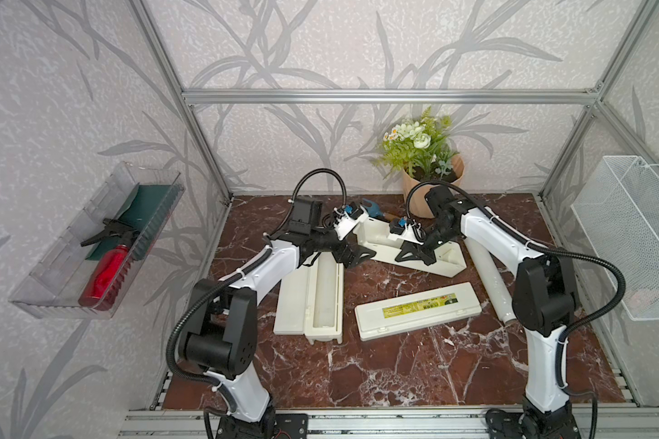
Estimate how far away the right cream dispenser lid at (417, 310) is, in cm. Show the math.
Actual span ≈ 9.2 cm
Edge pixels: (413, 293), (421, 327)
Apparent span = √((421 − 413)² + (327 − 293)²) = 35 px
Focal length ≈ 330 px
Distance from the camera = focal length × actual span ÷ apparent span = 330 × 9.2 ÷ 35 = 86.7 cm
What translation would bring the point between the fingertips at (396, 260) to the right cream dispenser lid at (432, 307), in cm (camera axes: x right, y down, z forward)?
9.9, 13.1, 1.5
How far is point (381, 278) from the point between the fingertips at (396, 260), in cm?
13.6
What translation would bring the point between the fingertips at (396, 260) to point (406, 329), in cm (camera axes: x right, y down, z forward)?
2.8, 18.8, 0.3
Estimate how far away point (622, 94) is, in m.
0.900
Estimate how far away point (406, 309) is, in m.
0.912
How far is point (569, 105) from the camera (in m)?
1.005
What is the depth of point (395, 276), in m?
1.013
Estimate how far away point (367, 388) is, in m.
0.812
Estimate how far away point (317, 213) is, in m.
0.758
